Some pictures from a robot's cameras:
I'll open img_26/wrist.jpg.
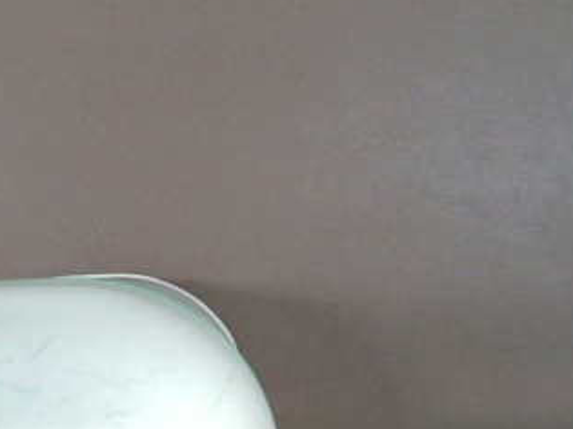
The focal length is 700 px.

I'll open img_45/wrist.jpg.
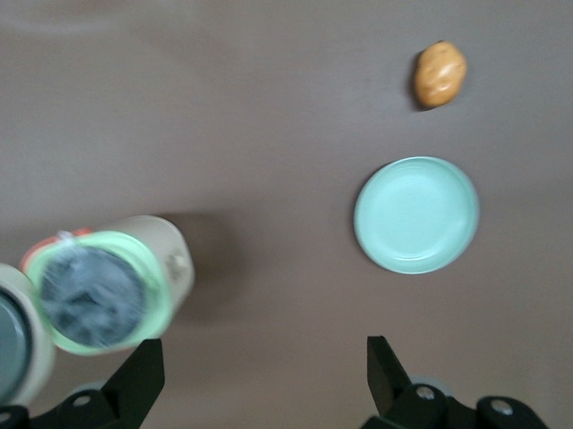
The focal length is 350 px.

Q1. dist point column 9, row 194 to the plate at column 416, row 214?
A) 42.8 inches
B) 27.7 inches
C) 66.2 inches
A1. B

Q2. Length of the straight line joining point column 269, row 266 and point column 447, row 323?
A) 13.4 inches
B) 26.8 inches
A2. A

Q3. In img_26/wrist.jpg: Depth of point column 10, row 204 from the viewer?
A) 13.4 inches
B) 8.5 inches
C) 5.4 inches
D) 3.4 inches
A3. A

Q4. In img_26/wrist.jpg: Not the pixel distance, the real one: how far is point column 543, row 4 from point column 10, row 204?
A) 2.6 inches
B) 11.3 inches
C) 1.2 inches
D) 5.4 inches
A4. B

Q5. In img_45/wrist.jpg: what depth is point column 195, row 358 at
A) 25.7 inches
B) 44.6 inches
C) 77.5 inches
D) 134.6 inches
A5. A

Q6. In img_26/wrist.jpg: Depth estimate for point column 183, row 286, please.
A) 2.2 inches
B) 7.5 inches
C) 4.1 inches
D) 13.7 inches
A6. D

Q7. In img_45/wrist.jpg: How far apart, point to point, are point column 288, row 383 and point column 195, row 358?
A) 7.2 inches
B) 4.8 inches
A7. A

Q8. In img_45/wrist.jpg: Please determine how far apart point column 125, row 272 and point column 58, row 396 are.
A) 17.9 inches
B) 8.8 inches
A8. A

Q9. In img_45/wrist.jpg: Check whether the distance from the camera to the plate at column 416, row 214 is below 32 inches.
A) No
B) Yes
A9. B

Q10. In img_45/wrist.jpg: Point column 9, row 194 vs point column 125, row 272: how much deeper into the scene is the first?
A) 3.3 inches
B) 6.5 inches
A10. B

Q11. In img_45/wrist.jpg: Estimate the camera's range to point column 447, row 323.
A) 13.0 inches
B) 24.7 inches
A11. B

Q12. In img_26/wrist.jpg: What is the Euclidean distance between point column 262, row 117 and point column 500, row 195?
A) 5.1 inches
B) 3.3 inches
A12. A

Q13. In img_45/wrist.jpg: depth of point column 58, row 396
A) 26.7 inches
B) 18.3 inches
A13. A

